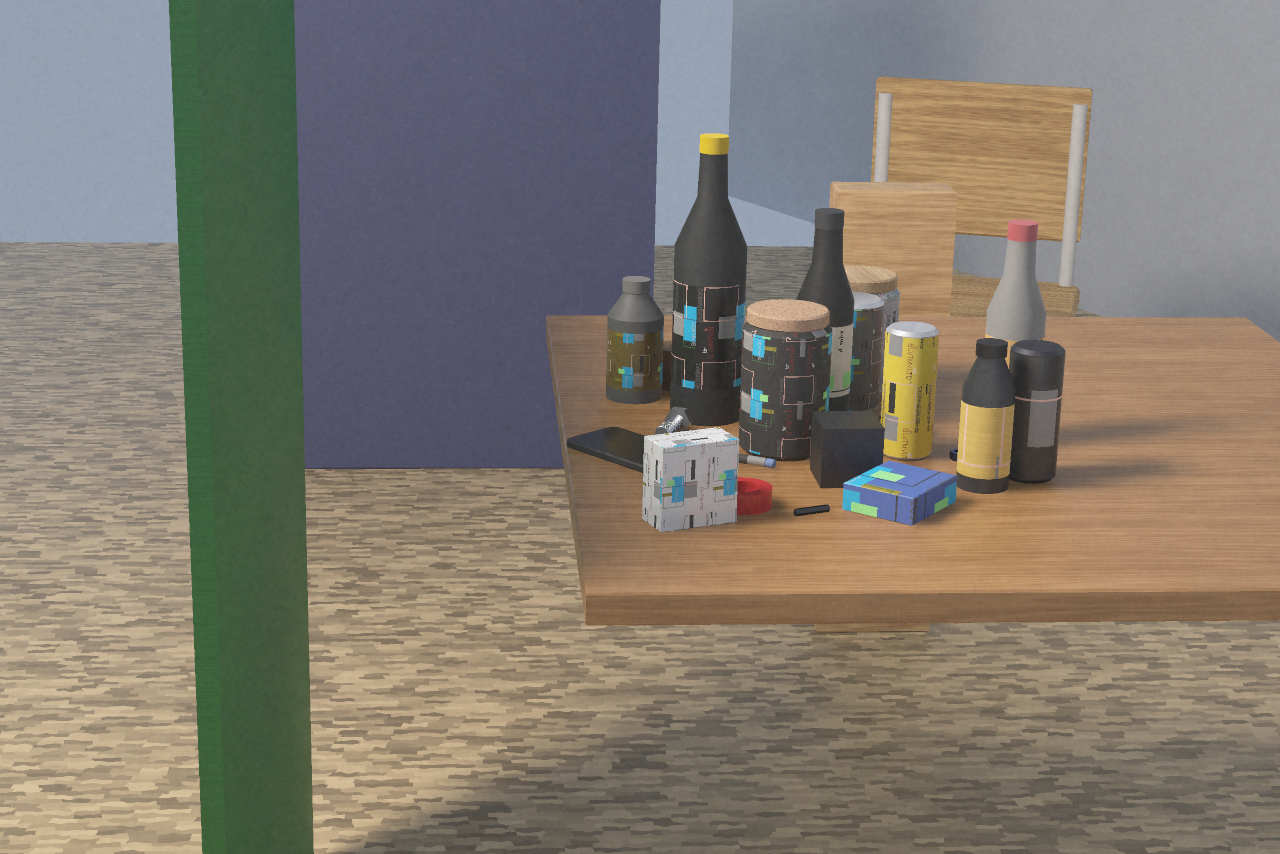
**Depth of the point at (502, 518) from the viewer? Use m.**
4.35 m

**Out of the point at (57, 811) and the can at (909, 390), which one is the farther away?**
the point at (57, 811)

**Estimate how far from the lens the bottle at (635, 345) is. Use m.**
2.37 m

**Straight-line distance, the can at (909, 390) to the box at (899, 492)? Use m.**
0.18 m

